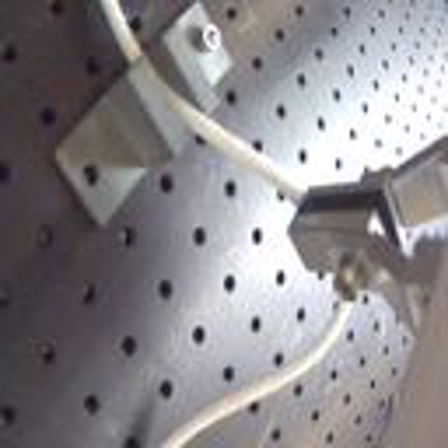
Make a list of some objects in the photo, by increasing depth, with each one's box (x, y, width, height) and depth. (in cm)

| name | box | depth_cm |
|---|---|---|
| metal bracket | [150, 4, 81, 108] | 13.3 |
| metal bracket | [56, 60, 136, 164] | 13.5 |
| white cable | [102, 0, 202, 203] | 13.8 |

